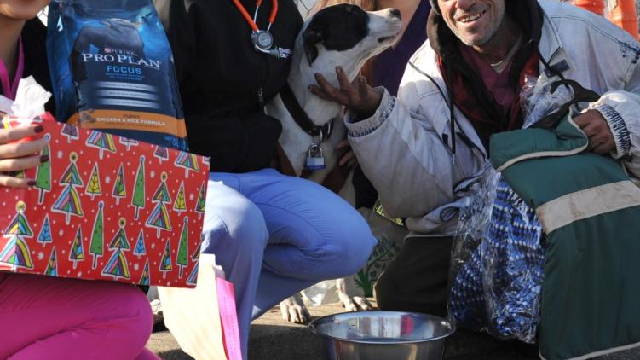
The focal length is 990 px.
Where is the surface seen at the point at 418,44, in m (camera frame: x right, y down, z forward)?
(0.42, -0.57, 4.20)

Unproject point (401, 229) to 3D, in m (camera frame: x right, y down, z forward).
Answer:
(0.33, 0.20, 4.00)

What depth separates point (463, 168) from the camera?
3598 millimetres

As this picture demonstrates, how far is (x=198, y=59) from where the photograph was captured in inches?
123

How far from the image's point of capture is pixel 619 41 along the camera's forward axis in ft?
11.7

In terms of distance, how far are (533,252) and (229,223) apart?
0.99 m

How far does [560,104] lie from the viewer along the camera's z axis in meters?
3.36

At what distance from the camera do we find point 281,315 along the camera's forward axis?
11.7ft

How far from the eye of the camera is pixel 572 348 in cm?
313

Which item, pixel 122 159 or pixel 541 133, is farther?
pixel 541 133

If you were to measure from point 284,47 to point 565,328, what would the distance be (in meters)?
1.30

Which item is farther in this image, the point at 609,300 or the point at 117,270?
the point at 609,300

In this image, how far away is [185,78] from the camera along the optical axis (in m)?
3.13

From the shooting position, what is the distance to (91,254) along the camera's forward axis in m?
2.15

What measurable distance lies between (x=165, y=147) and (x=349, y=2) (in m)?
2.09

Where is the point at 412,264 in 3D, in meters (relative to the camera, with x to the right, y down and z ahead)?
(0.33, 0.30, 3.54)

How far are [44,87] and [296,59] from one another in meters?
1.11

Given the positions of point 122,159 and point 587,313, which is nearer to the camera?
point 122,159

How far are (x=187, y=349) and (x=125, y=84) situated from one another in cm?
90

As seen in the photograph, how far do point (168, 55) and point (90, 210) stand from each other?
2.05ft

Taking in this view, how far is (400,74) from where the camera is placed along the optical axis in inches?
162
